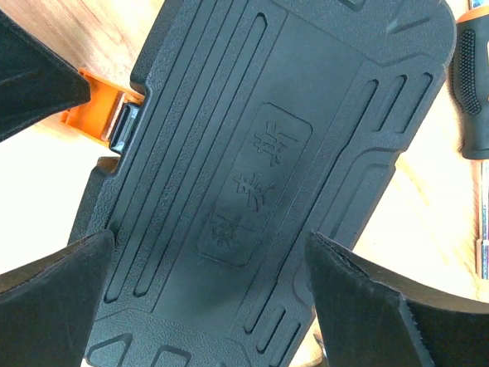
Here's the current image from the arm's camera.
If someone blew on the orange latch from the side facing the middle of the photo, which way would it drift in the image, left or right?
left

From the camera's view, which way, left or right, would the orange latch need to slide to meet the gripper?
right

